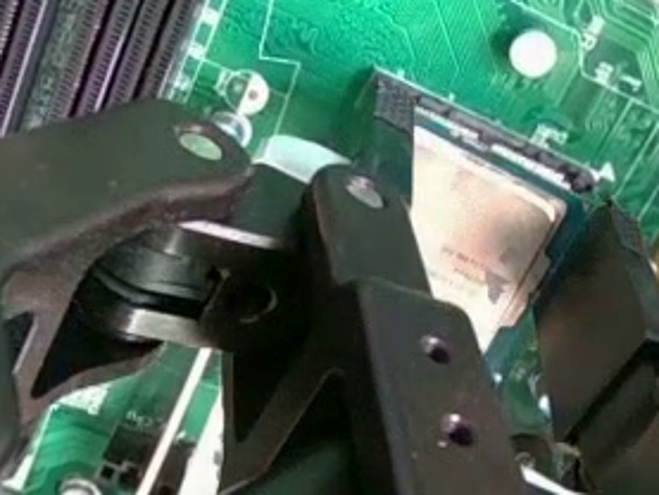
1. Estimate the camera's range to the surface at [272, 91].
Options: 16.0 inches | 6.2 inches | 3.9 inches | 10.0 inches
6.2 inches
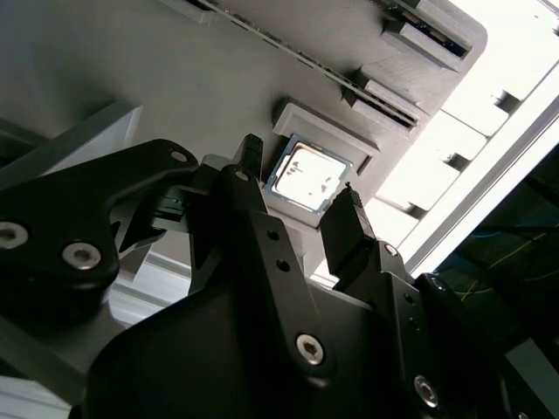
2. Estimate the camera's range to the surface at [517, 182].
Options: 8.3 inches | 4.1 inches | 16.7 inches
8.3 inches
